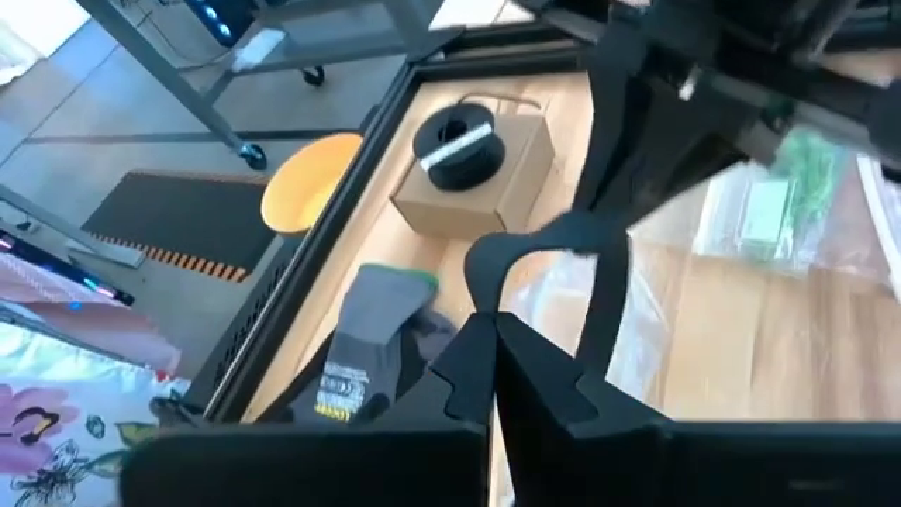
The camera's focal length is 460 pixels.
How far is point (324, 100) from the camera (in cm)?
234.3
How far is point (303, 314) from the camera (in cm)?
42.5
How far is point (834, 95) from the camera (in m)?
0.129
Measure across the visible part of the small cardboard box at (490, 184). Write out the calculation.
Real span ≈ 14.3 cm
Edges: (412, 229), (552, 150)
Apparent span = √((552 − 412)² + (229 − 150)²) = 161 px
